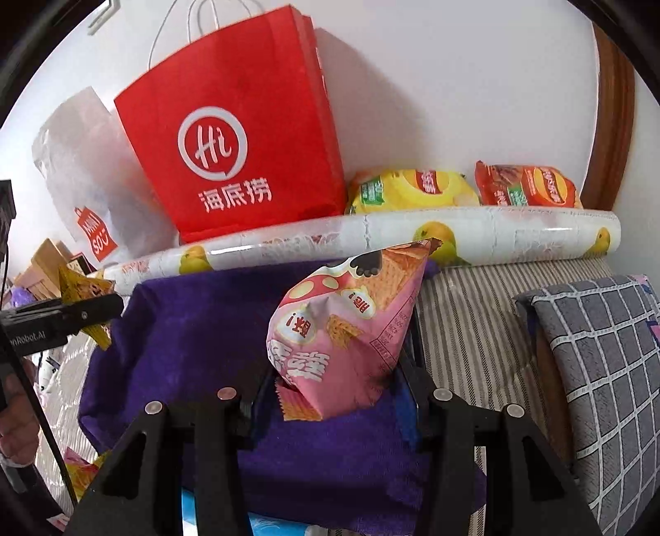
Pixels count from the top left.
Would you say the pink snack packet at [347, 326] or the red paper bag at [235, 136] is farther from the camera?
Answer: The red paper bag.
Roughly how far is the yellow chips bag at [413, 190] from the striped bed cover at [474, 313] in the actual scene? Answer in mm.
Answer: 156 mm.
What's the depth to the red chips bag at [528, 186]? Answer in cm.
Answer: 25.2 cm.
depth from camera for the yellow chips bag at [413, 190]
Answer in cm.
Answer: 27.4 cm.
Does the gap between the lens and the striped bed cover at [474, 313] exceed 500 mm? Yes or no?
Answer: No.
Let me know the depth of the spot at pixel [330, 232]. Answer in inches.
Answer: 8.9 in.
